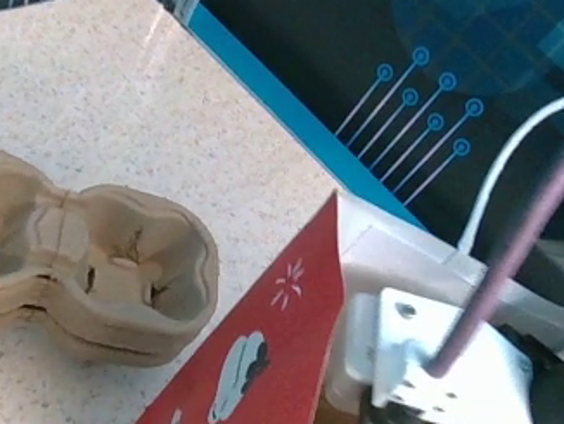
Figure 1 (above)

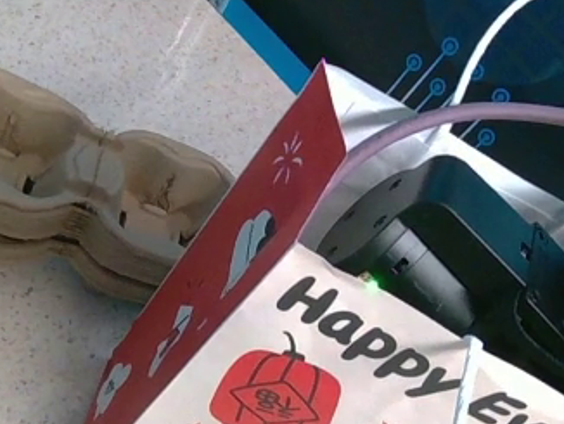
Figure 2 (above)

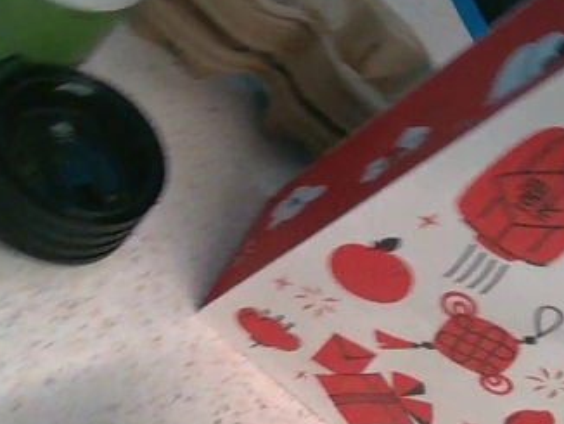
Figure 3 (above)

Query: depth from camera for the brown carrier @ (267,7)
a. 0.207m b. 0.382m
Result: b. 0.382m
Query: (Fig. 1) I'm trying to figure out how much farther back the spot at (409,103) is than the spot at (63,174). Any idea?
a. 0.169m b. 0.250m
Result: a. 0.169m
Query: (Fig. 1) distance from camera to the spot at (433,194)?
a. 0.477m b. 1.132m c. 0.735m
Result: c. 0.735m
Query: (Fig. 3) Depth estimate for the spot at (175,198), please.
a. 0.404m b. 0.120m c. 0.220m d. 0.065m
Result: a. 0.404m
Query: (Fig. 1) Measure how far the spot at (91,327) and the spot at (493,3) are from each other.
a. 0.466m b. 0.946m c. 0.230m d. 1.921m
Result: a. 0.466m
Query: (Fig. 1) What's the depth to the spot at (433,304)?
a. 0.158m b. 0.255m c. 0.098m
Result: b. 0.255m
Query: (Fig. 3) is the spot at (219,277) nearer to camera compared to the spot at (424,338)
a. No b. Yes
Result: a. No
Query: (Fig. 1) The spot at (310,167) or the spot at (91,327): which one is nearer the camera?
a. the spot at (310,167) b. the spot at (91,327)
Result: b. the spot at (91,327)
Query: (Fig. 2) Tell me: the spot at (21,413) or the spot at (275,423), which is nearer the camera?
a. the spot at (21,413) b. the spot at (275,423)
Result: b. the spot at (275,423)
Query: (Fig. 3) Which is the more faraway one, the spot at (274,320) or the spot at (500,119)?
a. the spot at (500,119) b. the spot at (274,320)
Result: b. the spot at (274,320)
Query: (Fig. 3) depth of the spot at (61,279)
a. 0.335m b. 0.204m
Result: a. 0.335m
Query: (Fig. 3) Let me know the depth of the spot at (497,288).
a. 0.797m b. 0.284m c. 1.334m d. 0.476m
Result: b. 0.284m
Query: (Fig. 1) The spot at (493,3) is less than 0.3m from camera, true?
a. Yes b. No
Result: b. No
